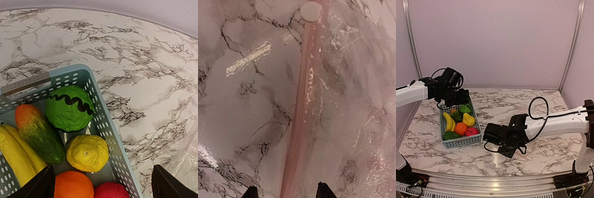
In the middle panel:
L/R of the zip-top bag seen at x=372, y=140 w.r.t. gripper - right
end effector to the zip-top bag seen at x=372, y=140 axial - 12.5 cm
